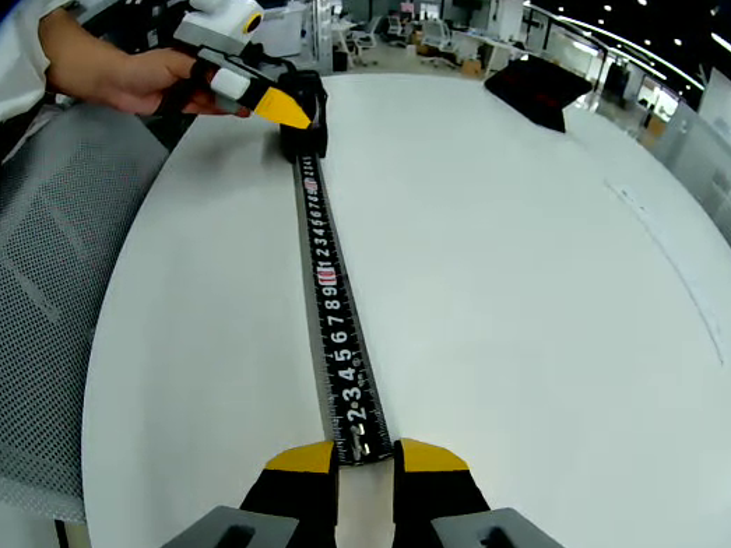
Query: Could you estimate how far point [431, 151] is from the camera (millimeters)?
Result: 277
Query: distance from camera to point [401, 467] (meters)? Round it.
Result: 0.08
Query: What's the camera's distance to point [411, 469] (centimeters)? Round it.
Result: 8
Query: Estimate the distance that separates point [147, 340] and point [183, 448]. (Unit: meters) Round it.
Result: 0.08
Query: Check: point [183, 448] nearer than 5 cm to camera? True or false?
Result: false
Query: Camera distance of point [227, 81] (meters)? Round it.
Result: 0.19
